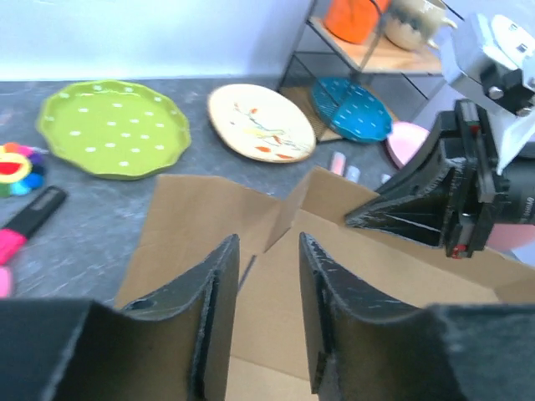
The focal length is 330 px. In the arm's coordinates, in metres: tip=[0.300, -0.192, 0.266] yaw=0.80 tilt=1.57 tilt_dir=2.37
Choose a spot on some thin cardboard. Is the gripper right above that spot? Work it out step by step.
Thin cardboard: pixel (196, 210)
Going straight down, the gripper lands at: (183, 372)
Error right in the picture ≈ -0.028 m, after correcting for the viewing angle (in raw pixels, the point is right of the landing spot)
Error up in the picture ≈ 0.090 m
Picture right, in the arm's axes = (cos(yaw), sin(yaw)) = (cos(0.80), sin(0.80)) = (0.697, 0.717)
Picture up, in the arm's axes = (-sin(yaw), cos(yaw)) = (-0.717, 0.697)
Move = error right · picture right + error up · picture up = -0.028 · (0.697, 0.717) + 0.090 · (-0.717, 0.697) = (-0.084, 0.043) m
New position = tip + move = (0.300, -0.192) + (-0.084, 0.043) = (0.216, -0.149) m
Length of the move = √((-0.084)² + 0.043²) = 0.094 m
Lined up (within 0.02 m)? 0.094 ≥ 0.02, so no
